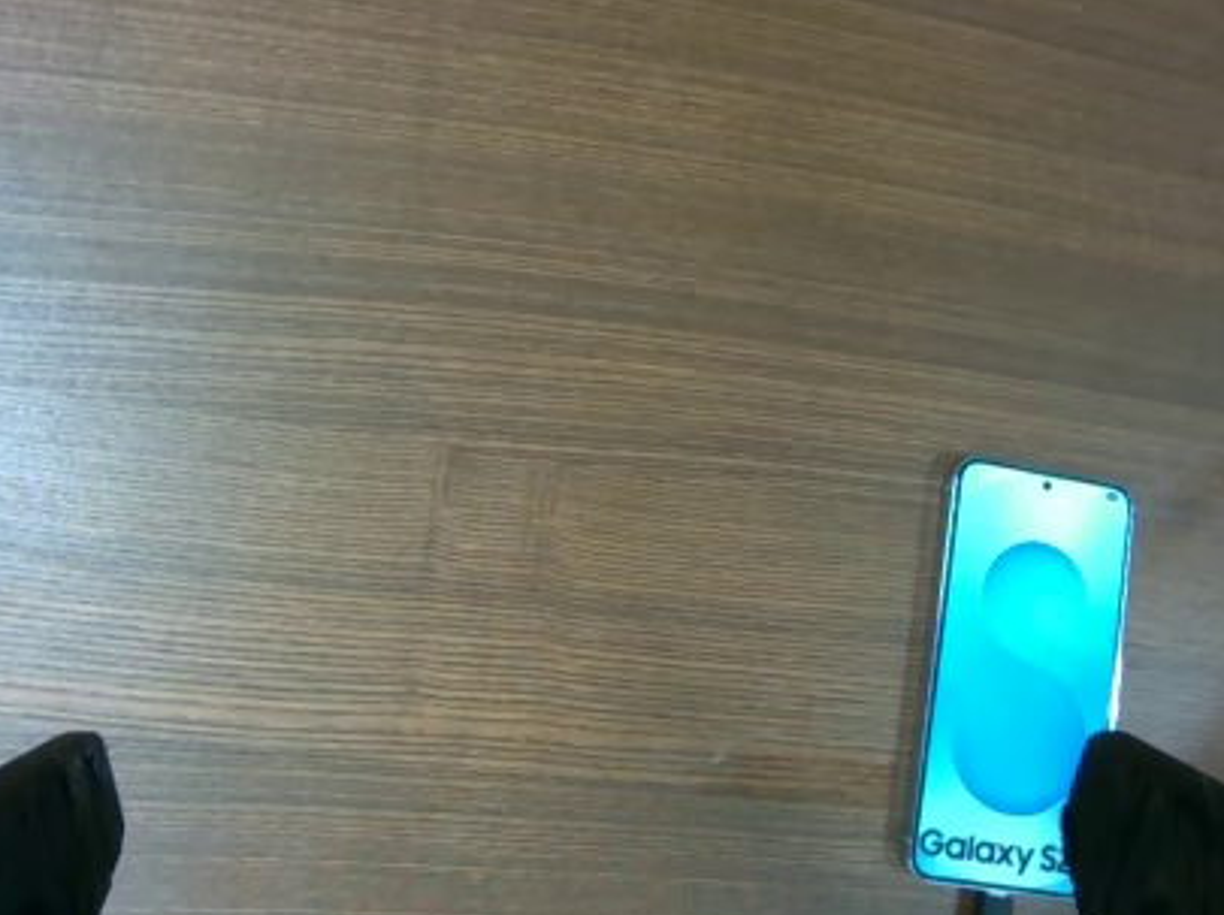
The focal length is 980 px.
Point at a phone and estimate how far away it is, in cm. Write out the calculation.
Pixel: (1032, 608)
Opposite edges: (1000, 892), (1046, 475)
Apparent size = √((1046 − 1000)² + (892 − 475)²) = 420 px
Physical size ≈ 14.6 cm
Depth = focal length × physical size ÷ apparent size = 980 × 14.6 ÷ 420 = 34.1 cm
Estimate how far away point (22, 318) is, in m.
0.310
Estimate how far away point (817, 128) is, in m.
0.363
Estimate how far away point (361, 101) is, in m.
0.336
